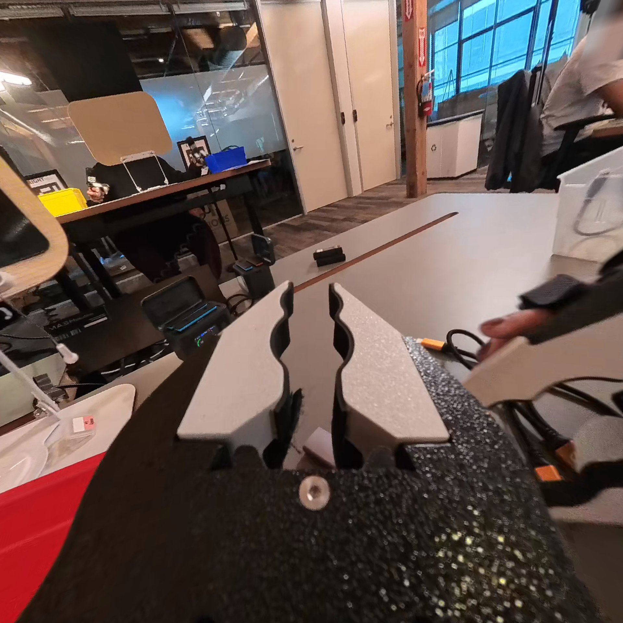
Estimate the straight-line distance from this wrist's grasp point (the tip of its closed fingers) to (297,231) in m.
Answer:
3.428

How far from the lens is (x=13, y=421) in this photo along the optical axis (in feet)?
1.031

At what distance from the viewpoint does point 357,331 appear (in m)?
0.097

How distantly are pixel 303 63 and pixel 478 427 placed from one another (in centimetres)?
474.8

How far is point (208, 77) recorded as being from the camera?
3.017 meters

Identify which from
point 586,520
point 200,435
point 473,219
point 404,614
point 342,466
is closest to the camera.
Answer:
point 404,614

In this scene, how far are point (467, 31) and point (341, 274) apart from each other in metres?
6.080

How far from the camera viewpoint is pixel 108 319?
1.375ft

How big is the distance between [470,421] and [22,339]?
110.5cm

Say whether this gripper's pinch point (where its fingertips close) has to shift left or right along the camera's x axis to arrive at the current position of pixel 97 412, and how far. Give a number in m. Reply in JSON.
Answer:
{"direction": "left", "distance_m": 0.237}

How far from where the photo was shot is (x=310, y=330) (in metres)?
0.340

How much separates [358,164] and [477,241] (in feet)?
15.043

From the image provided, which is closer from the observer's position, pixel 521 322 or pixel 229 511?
pixel 229 511

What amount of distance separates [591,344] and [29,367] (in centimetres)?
65.3

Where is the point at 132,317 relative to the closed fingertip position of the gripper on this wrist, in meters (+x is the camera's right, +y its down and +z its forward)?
(-0.293, 0.025, 0.277)

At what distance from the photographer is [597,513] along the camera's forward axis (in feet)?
0.370

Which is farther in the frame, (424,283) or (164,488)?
(424,283)

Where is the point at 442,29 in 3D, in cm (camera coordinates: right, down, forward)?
(208.2, -450.3, 416.7)

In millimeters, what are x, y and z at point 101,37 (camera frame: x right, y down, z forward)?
(-768, -1004, 957)

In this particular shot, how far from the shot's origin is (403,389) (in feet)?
0.246

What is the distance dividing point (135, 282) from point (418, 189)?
3664mm

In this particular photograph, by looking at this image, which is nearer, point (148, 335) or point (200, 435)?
point (200, 435)

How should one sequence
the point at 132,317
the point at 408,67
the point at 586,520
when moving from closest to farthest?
the point at 586,520 → the point at 132,317 → the point at 408,67

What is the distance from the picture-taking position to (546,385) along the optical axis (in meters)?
0.115

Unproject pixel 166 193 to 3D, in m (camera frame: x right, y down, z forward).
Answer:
(-0.723, -0.589, 1.302)

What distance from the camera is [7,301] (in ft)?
5.415

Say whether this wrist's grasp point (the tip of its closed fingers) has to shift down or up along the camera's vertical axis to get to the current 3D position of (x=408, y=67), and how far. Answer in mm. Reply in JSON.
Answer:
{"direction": "up", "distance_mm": 2663}
